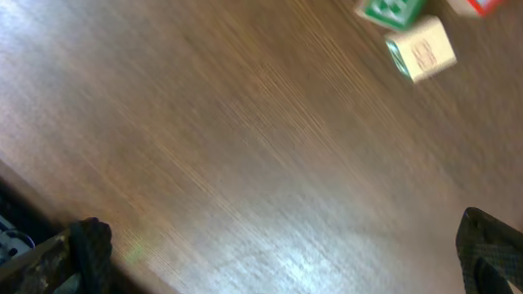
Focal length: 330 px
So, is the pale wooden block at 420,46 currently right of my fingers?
yep
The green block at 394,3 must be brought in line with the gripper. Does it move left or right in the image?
left
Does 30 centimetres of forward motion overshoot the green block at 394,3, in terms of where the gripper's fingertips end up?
yep
